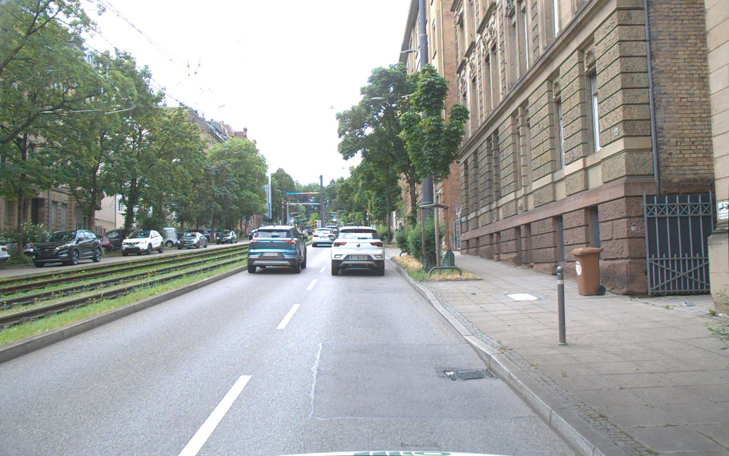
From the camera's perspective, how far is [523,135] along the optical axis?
19.4 metres

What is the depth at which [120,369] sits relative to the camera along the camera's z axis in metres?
6.69

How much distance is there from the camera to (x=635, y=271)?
11.8 meters

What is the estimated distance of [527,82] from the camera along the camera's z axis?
1846 centimetres

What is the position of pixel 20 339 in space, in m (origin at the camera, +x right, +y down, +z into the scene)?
(-4.45, 1.40, 7.79)

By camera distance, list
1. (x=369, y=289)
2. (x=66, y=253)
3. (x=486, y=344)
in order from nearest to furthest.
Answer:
(x=486, y=344) < (x=369, y=289) < (x=66, y=253)

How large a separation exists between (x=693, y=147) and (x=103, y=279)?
16265 mm

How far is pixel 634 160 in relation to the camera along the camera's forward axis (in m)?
12.0

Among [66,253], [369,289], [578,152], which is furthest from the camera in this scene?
[66,253]

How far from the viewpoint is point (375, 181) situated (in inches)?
1706

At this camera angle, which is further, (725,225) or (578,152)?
(578,152)

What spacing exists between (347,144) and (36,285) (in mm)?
14209

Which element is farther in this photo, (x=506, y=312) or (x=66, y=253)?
(x=66, y=253)

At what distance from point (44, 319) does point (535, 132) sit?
13.5 metres

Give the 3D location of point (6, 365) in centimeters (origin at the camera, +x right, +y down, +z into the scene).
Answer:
(-400, 148, 674)

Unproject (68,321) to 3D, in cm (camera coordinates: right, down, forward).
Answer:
(-460, 141, 936)

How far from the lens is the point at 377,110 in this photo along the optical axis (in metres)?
25.1

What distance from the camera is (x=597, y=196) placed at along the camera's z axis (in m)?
13.4

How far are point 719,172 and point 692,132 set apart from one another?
11.3 feet

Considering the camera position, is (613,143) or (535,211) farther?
(535,211)

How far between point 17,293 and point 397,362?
11756mm

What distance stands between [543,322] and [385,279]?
31.2 feet

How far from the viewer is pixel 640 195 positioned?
1192 cm
